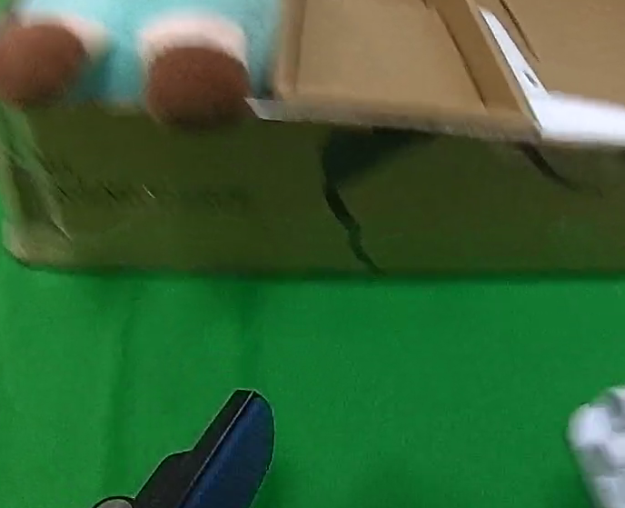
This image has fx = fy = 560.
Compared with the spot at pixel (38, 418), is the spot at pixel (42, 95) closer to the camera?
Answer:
yes
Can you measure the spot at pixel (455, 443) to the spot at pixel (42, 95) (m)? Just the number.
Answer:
0.154
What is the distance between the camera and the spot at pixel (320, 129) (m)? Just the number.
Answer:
0.154
